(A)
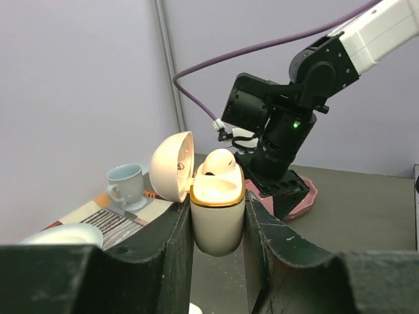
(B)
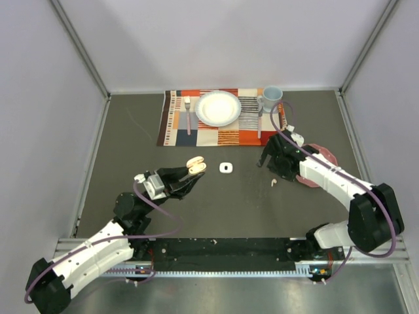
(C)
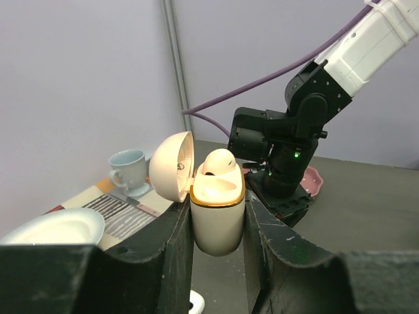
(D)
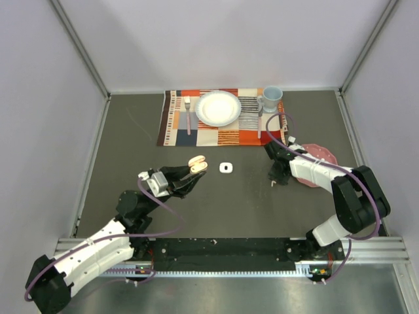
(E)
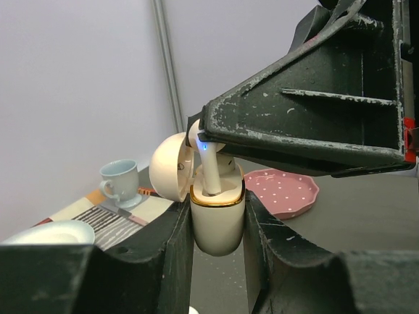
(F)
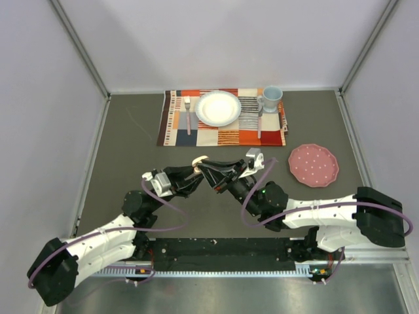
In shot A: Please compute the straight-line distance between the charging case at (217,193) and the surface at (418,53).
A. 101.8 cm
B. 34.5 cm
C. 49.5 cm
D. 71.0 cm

D.

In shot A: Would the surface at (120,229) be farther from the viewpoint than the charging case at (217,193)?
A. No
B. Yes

B.

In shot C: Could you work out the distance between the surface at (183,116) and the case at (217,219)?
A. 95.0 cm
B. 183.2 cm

A.

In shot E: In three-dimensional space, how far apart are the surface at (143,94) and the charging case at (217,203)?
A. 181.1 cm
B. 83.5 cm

B.

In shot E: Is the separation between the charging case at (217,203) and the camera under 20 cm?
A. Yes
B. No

A.

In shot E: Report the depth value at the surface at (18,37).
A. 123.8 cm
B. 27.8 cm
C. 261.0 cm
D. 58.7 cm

D.

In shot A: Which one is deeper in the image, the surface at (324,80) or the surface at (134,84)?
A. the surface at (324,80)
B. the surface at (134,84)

B.

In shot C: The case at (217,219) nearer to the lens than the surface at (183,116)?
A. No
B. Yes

B.

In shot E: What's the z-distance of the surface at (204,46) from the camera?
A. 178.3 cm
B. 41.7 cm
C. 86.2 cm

C.

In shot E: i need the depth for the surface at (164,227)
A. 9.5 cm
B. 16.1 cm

A.

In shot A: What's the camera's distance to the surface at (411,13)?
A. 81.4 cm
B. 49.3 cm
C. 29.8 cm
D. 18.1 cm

C.

